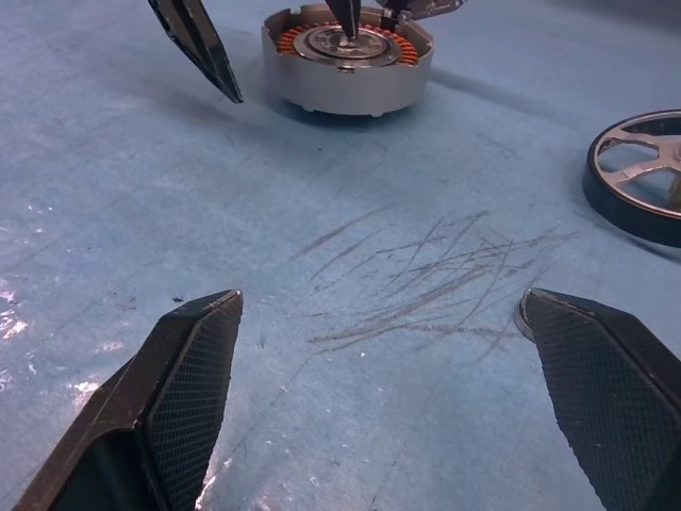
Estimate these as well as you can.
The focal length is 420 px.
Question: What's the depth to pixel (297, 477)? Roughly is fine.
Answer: 112 millimeters

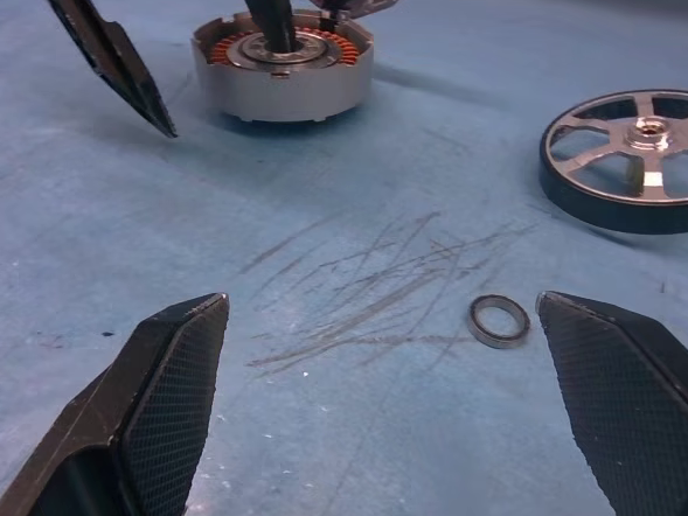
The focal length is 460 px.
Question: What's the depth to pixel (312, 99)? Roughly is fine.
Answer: 228 millimeters

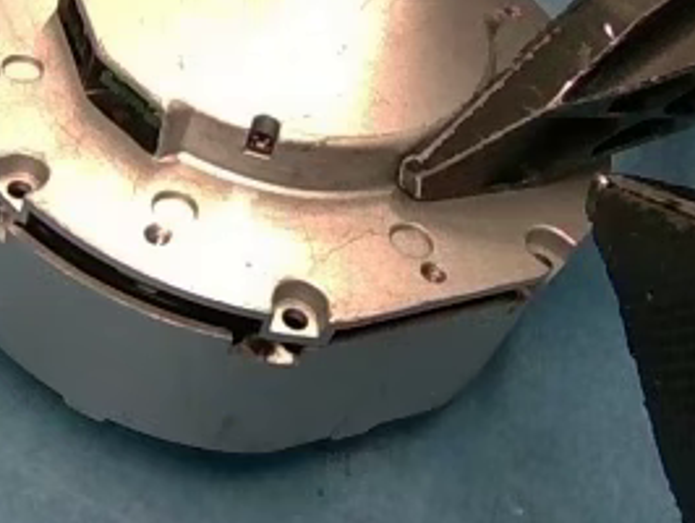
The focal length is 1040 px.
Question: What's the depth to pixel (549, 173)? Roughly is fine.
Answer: 132 millimeters

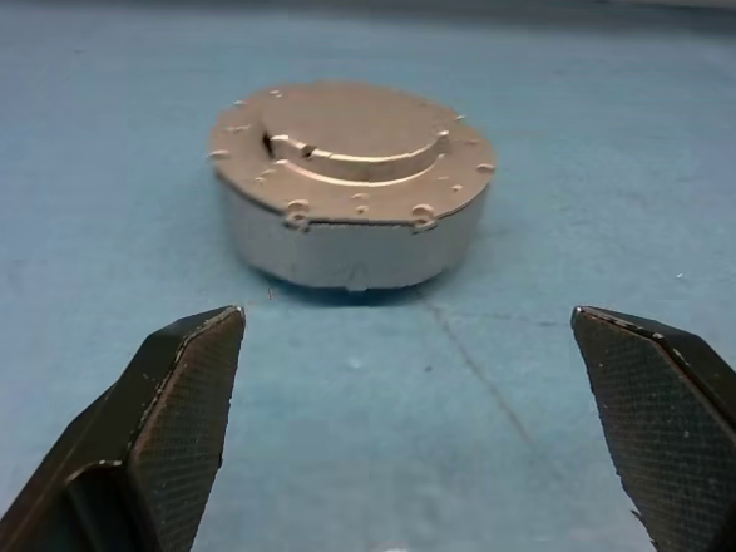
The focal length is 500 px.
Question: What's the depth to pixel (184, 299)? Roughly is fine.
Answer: 187 millimeters

